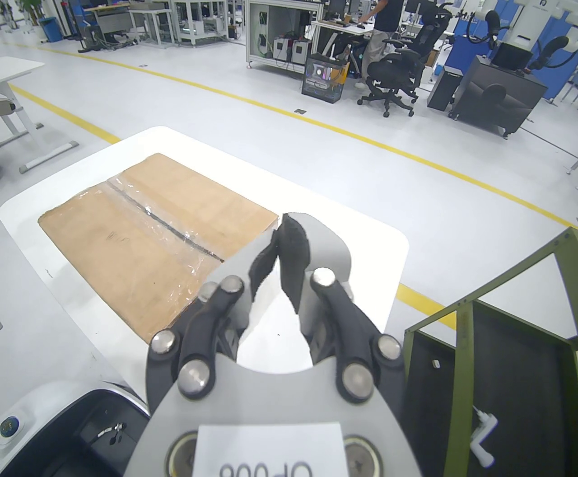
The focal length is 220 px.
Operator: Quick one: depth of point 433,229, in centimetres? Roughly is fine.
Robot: 143 centimetres
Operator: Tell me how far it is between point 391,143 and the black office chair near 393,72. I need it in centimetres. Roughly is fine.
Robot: 98 centimetres
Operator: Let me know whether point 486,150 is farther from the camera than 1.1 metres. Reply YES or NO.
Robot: YES
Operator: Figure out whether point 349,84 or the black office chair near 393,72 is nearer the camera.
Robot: the black office chair near 393,72
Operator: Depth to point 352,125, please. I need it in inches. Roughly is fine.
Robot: 91 inches
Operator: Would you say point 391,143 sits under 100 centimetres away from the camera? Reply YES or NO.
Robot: NO
